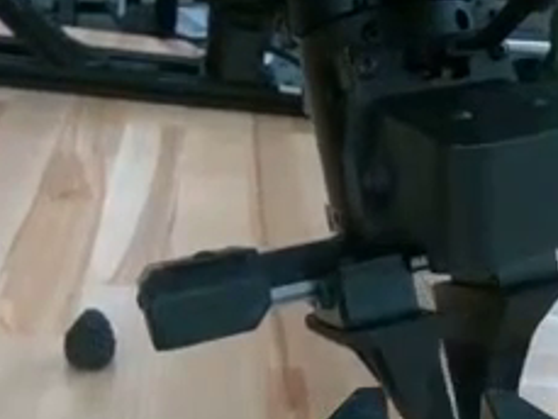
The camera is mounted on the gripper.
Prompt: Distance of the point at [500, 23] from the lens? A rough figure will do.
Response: 0.23 m.

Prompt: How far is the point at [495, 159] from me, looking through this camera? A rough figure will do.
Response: 0.18 m.

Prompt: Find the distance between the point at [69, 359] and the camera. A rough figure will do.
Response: 0.37 m.

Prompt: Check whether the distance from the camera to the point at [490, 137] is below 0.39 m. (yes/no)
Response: Yes.

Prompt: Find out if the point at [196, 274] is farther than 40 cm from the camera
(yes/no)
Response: No.

